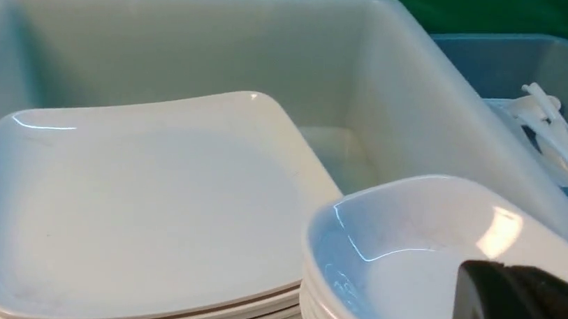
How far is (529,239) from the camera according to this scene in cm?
30.7

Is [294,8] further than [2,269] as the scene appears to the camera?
Yes

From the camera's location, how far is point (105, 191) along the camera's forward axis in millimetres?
446

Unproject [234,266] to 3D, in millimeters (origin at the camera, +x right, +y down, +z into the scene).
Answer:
(-31, 66, 390)

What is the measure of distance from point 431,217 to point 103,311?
185 millimetres

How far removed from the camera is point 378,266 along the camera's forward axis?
31.8 cm

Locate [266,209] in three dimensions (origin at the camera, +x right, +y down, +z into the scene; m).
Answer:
(-0.012, 0.035, 0.440)

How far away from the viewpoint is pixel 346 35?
2.008 ft

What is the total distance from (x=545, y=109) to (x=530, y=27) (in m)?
0.10

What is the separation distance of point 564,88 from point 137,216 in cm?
48.1

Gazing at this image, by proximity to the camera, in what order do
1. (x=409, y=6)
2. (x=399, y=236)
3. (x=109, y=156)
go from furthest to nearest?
(x=409, y=6) > (x=109, y=156) > (x=399, y=236)

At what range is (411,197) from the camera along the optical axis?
0.34m

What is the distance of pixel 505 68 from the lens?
689 mm

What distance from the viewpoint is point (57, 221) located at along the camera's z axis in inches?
16.29

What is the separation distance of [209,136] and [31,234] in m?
0.17

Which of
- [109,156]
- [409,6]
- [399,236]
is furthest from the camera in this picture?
[409,6]

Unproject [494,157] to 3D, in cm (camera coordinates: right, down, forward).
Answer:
(12.6, -0.1, 38.1)

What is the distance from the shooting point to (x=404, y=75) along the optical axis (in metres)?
0.53

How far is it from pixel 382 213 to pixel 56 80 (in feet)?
1.29

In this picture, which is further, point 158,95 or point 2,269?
point 158,95

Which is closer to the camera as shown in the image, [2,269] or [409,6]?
[2,269]

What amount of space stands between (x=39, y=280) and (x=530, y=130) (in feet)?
1.53

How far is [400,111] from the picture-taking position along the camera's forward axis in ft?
1.73
